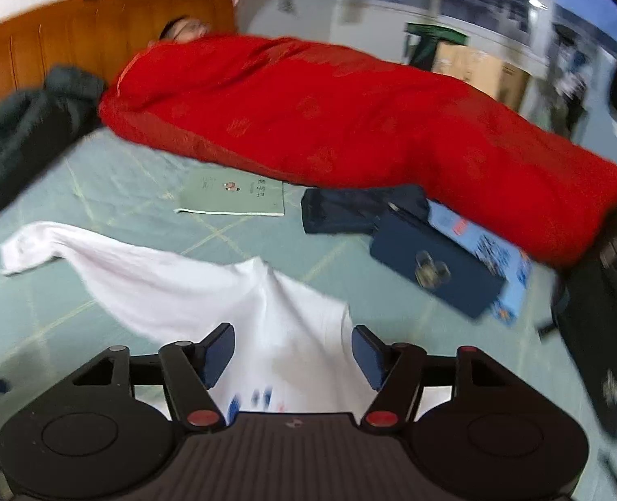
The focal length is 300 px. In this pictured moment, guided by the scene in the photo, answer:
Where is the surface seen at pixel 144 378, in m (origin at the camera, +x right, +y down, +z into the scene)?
(-0.053, 0.042, 0.082)

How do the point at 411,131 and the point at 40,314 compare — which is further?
the point at 411,131

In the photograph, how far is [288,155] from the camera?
0.539m

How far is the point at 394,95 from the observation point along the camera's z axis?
0.568 metres

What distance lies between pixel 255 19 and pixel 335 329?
6.281ft

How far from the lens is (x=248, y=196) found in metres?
0.522

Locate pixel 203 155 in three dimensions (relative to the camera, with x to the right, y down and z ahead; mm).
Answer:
(-215, -197, 579)

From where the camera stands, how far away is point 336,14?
6.258 feet

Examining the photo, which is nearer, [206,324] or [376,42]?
[206,324]

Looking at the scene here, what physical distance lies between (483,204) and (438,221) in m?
0.089

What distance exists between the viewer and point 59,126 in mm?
575

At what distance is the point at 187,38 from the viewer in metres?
0.875

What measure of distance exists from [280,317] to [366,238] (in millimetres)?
209

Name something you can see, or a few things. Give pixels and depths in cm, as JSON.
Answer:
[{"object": "green booklet", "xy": [232, 194], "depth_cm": 52.2}]

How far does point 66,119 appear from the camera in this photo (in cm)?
61.1

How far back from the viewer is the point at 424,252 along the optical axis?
38.0cm

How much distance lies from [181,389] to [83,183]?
0.663m

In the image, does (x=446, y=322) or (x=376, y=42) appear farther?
(x=376, y=42)
